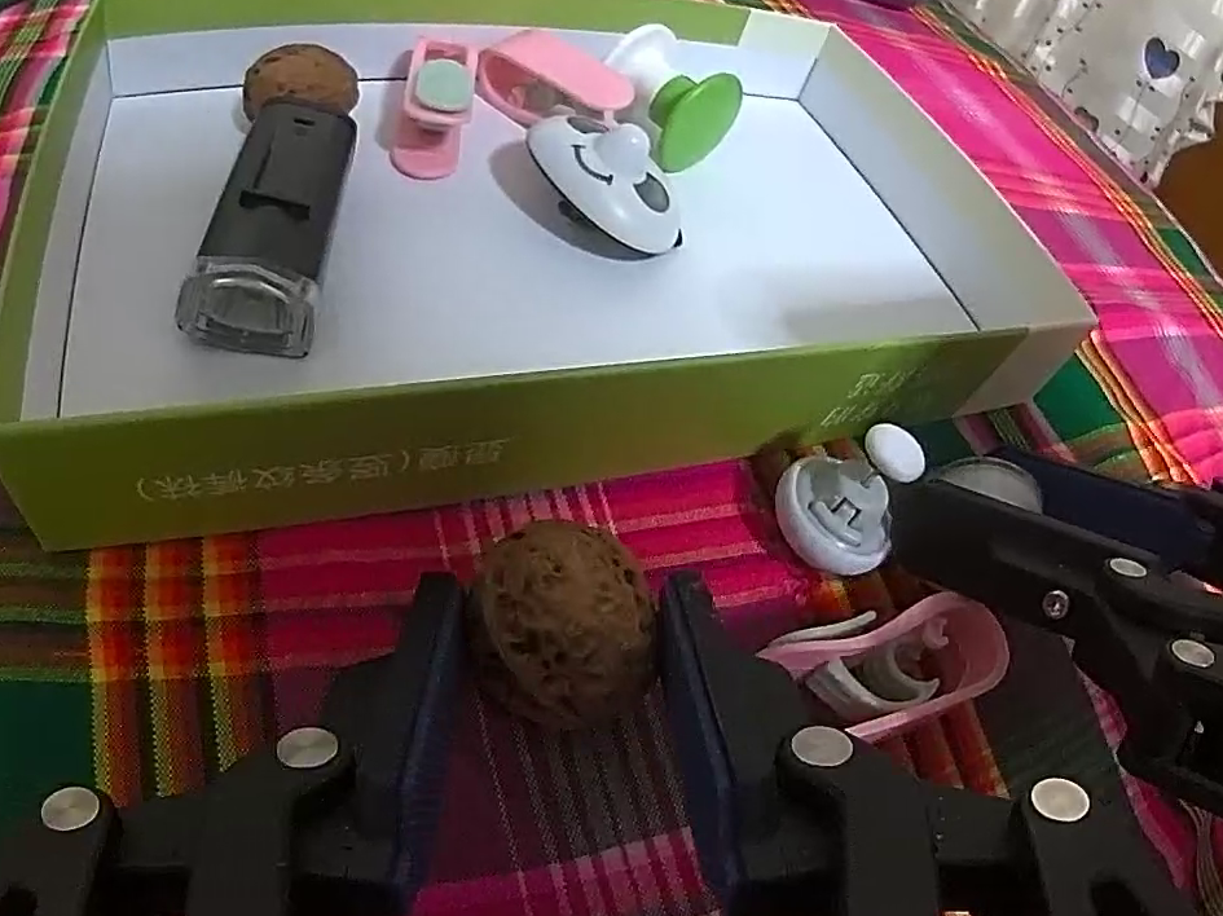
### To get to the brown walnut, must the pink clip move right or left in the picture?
left

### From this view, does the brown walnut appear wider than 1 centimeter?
Yep

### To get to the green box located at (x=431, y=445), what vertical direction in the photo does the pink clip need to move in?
up

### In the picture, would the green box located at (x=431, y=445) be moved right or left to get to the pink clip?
right

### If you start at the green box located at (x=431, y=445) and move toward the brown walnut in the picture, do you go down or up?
down

